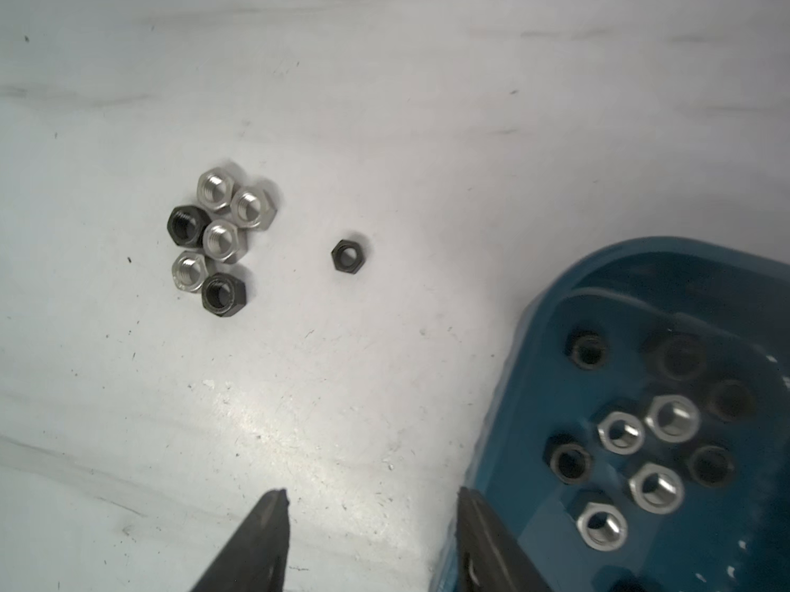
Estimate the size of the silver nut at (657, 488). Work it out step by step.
True size ≈ 2.4 cm
Edge pixels: (640, 506), (674, 472)
Apparent size = √((674 - 640)² + (506 - 472)²) = 48 px
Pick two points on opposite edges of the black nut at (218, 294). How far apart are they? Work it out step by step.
True size ≈ 2.7 cm
Edge pixels: (201, 294), (245, 294)
Apparent size = 245 - 201 = 44 px
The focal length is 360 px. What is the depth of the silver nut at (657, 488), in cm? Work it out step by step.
Distance = focal length × true size / apparent size = 360 × 2.4 / 48 = 18.0 cm
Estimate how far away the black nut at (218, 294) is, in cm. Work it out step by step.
Distance = focal length × true size / apparent size = 360 × 2.7 / 44 = 22.1 cm
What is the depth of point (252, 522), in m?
0.08
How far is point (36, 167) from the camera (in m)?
0.25
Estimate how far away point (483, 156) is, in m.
0.21
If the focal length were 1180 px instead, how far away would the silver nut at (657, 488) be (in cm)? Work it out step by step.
Distance = focal length × true size / apparent size = 1180 × 2.4 / 48 = 59.0 cm
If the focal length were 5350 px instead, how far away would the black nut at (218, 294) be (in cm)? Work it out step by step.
Distance = focal length × true size / apparent size = 5350 × 2.7 / 44 = 328.3 cm
